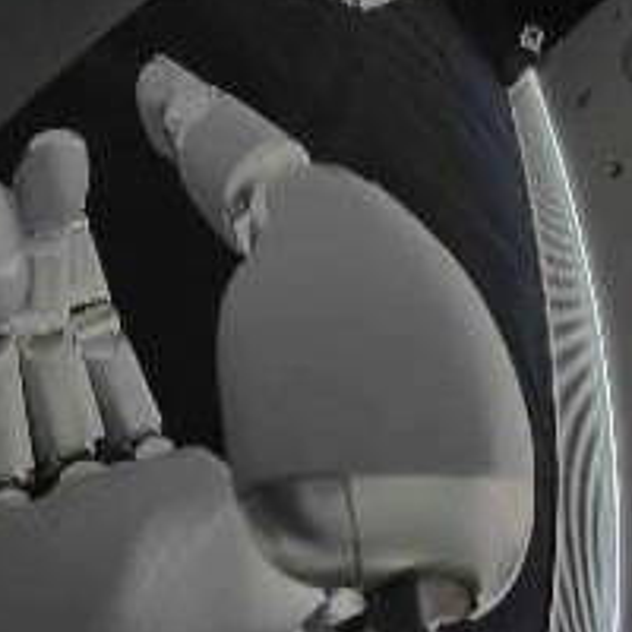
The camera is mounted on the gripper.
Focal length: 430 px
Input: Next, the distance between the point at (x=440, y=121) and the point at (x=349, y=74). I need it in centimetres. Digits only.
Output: 58.1
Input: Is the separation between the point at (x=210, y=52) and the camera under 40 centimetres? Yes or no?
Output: no
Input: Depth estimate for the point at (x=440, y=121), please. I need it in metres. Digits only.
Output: 1.618
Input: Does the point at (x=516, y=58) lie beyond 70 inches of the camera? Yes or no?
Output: yes
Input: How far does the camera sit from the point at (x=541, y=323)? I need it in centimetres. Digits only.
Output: 222.0
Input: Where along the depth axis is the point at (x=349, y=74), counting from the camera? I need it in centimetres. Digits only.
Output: 119.2
